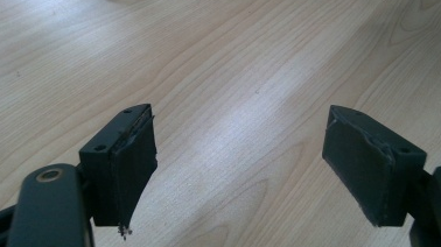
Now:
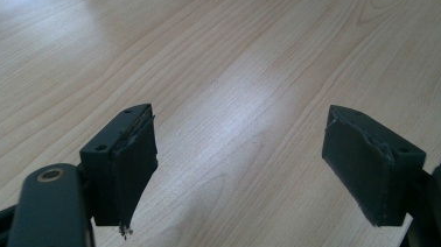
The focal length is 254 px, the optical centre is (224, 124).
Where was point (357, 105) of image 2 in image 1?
[389, 122]
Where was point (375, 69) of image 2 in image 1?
[406, 88]
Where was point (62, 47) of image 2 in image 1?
[114, 54]
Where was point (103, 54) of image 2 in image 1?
[151, 62]
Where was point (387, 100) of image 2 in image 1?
[418, 119]
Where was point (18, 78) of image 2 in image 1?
[75, 81]
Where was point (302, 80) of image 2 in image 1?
[337, 96]
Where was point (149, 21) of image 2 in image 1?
[193, 34]
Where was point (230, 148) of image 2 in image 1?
[271, 156]
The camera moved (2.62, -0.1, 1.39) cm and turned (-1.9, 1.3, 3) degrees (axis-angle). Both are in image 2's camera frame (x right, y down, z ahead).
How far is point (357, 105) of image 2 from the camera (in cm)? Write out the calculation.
In image 1: (389, 122)
Lens distortion: small
Without the rotation = (389, 122) rotated by (1.9, -1.3, -3) degrees = (381, 105)
Shift in x = 381 − 357 = 24 px
Pixels from centre = 381 − 224 = 157 px
Depth = (focal length × move right − pixels from centre × move ahead) / shift = (254 × 2.62 − 157 × 1.39) / 24 = (665.48 − 218.23) / 24 = 447.25 / 24 = 18.6 cm
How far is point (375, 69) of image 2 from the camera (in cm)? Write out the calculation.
In image 1: (406, 88)
Lens distortion: small
Without the rotation = (406, 88) rotated by (1.9, -1.3, -3) degrees = (396, 71)
Shift in x = 396 − 375 = 21 px
Pixels from centre = 396 − 224 = 172 px
Depth = (focal length × move right − pixels from centre × move ahead) / shift = (254 × 2.62 − 172 × 1.39) / 21 = (665.48 − 239.08) / 21 = 426.4 / 21 = 20.3 cm
